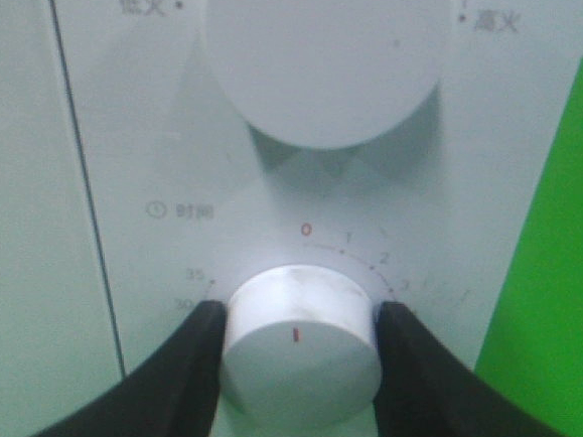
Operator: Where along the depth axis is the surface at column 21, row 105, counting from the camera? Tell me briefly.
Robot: It's 95 millimetres away.
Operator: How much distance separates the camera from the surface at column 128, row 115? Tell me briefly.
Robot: Approximately 96 millimetres.
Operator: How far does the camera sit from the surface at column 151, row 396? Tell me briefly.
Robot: Approximately 79 millimetres.
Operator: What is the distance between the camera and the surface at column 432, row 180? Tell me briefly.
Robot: Estimated at 102 millimetres.
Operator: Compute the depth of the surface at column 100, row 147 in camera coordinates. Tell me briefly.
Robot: The depth is 99 millimetres.
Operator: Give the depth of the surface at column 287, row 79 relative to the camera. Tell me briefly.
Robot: Roughly 76 millimetres.
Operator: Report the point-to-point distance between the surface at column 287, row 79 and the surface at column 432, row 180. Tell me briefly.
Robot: The distance is about 41 millimetres.
